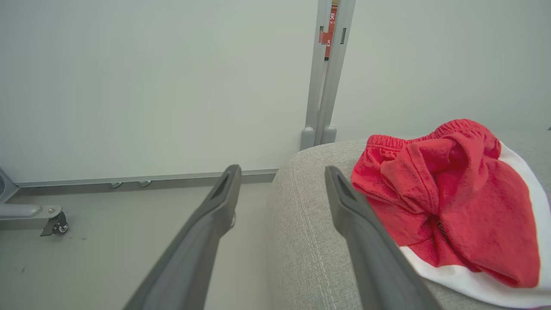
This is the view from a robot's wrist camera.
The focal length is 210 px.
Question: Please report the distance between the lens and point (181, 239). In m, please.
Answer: I'd estimate 0.070 m.

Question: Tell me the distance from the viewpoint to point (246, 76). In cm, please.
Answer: 53.1 cm or so.

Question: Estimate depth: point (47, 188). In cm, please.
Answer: Its depth is about 69.9 cm.

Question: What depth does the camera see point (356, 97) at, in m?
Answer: About 0.601 m from the camera.

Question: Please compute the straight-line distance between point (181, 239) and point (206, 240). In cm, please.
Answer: Somewhere around 0.8 cm.

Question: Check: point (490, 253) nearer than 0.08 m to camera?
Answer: nope

